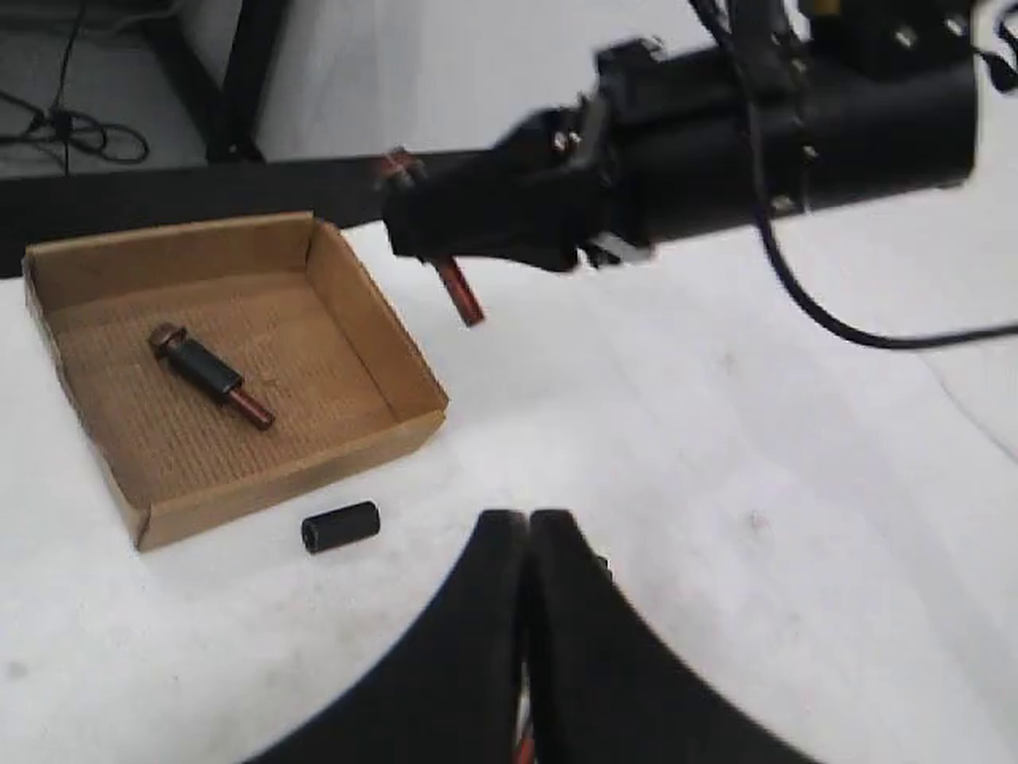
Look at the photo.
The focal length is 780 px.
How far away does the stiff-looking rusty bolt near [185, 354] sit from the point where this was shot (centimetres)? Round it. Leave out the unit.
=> 39
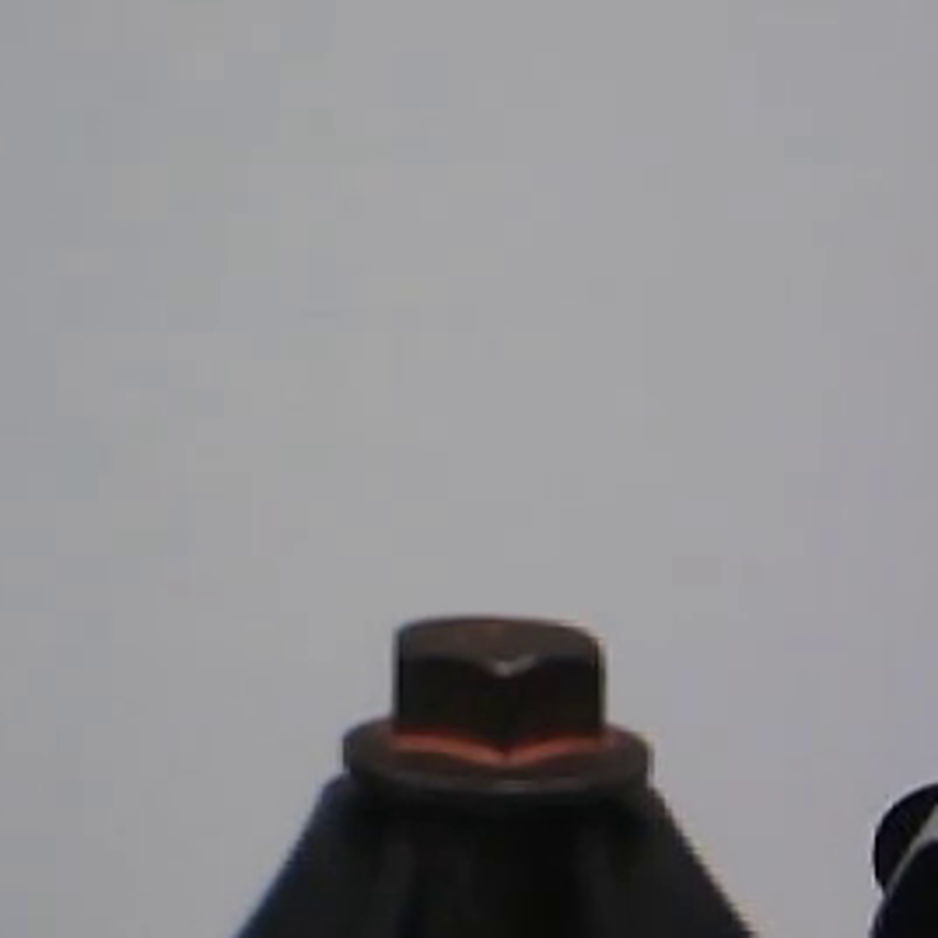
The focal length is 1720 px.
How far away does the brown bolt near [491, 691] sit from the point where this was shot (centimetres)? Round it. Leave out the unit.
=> 11
